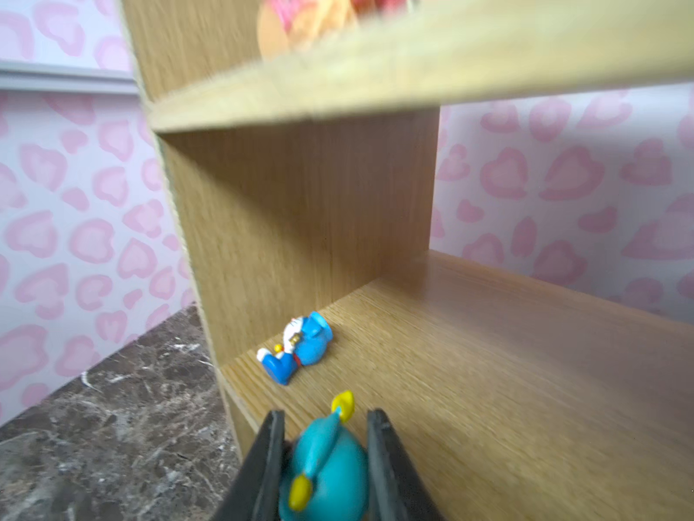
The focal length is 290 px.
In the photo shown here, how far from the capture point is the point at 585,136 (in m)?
0.368

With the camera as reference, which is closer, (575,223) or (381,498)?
(381,498)

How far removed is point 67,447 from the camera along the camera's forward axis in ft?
1.055

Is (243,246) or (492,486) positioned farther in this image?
(243,246)

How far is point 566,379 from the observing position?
0.182 meters

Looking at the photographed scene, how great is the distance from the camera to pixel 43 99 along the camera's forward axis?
0.377m

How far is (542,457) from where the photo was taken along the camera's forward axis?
142 millimetres

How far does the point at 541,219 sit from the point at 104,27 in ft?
2.321

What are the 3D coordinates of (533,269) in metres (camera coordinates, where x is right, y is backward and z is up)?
(0.264, -0.439, -0.012)

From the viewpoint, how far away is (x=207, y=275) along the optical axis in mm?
162

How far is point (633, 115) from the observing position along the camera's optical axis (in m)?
0.347

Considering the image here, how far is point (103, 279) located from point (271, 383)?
0.487 metres

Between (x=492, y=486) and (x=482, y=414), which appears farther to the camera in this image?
(x=482, y=414)

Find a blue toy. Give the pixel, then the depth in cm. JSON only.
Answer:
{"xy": [327, 469], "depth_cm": 7.7}

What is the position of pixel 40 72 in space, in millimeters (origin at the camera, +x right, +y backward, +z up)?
(-404, -351, 231)

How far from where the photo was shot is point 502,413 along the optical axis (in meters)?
0.162

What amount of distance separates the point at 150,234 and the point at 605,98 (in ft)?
2.336

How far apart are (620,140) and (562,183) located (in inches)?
2.48
